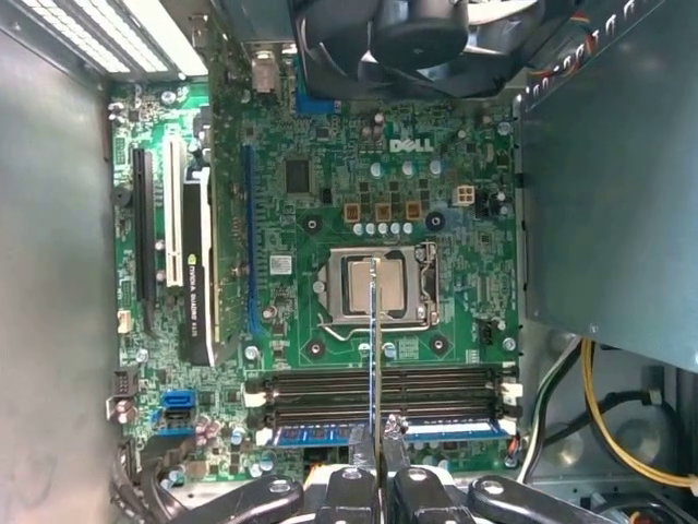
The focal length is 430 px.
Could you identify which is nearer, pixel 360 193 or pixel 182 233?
pixel 182 233

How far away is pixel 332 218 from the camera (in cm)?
26.4

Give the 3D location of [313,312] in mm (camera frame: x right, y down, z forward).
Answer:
(-21, 27, 264)

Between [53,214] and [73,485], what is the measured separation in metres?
0.139

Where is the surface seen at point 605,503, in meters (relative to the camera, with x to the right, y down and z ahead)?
(0.156, 0.143, 0.259)

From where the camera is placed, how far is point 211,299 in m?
0.192

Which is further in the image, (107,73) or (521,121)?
(521,121)

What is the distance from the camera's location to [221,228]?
198 mm

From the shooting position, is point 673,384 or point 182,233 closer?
point 182,233

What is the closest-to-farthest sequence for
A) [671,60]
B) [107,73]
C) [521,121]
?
[671,60]
[107,73]
[521,121]

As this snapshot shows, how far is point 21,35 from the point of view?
0.635ft

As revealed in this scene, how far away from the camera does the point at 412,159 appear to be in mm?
265

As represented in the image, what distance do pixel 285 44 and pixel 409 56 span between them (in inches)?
3.40

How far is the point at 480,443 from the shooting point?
0.882ft

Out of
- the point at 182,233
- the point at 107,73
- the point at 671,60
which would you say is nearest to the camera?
the point at 671,60

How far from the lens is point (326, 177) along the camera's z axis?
0.264 m

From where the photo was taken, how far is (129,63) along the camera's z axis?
0.237m

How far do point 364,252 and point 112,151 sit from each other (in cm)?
16.5

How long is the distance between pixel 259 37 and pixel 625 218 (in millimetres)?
190

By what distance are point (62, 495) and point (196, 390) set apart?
0.081 meters

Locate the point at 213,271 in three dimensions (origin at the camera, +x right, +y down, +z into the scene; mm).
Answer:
(-60, 1, 192)

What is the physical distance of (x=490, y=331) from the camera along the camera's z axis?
263 millimetres

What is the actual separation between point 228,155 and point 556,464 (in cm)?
27.6
